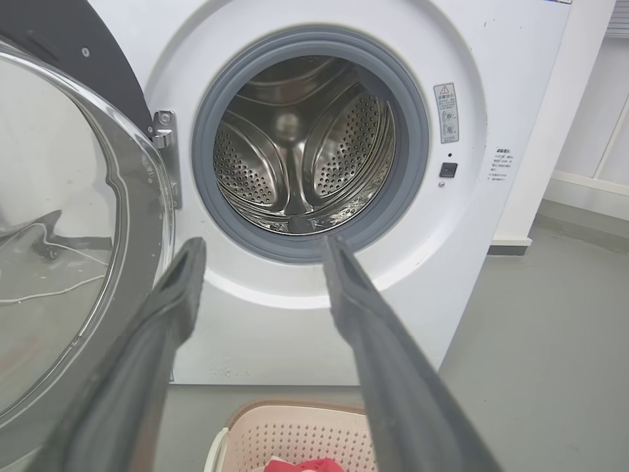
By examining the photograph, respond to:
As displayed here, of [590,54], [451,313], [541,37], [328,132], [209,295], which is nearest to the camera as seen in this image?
[541,37]

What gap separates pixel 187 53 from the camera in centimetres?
37.8

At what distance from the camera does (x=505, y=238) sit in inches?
51.39

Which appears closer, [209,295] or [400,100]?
[400,100]

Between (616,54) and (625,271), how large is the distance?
895 mm

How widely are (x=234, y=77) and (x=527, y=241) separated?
51.39 inches

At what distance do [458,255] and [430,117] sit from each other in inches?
8.95

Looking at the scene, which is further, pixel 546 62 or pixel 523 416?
pixel 523 416

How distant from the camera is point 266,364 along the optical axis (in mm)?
627

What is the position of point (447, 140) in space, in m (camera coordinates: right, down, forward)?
(0.187, -0.136, 0.482)

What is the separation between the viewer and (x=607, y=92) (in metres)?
1.469

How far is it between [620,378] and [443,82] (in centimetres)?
86.3

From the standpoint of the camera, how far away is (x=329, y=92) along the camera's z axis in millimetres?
779

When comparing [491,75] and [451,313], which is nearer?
[491,75]

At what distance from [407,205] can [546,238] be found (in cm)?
125.2

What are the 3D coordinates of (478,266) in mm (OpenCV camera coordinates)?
(268, 50, 574)

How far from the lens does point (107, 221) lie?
0.307 metres

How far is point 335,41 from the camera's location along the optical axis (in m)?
0.397

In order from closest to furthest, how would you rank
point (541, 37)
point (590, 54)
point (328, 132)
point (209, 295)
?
point (541, 37), point (209, 295), point (328, 132), point (590, 54)

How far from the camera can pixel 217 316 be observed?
55.2 centimetres

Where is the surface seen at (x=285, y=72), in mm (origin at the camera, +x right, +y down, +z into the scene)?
(-64, -366, 711)

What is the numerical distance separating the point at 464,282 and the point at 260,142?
0.546 metres

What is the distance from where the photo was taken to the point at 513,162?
0.492m
